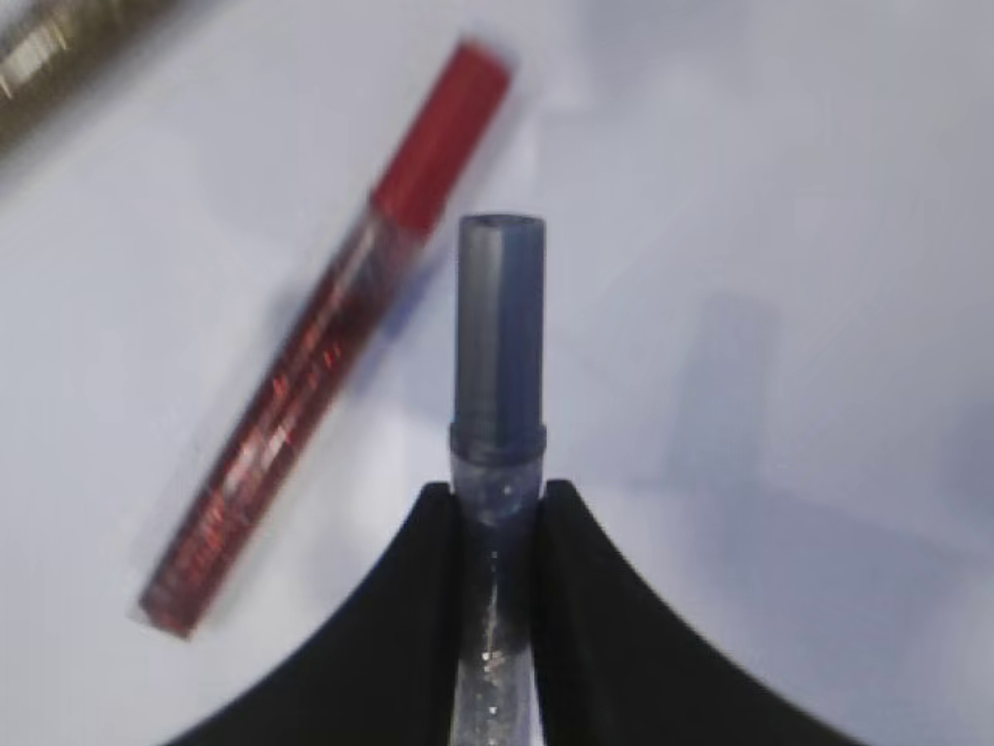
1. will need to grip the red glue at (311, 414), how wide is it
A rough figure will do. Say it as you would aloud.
sixteen millimetres
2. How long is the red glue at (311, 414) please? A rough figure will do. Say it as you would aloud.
one hundred forty-six millimetres
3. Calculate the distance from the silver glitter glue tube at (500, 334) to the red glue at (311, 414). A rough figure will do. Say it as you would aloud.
eighty-two millimetres
